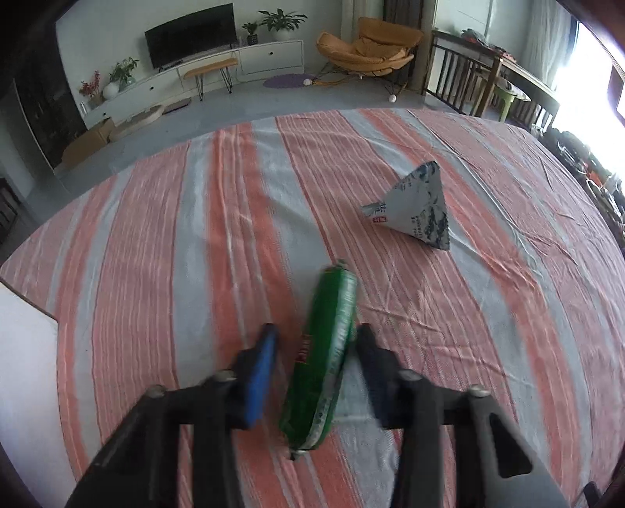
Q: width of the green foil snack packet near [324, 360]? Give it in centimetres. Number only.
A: 2.1
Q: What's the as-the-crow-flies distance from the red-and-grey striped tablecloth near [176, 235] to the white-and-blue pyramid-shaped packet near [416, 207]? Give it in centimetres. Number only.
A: 17.0
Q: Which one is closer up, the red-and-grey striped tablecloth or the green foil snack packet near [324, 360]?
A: green foil snack packet
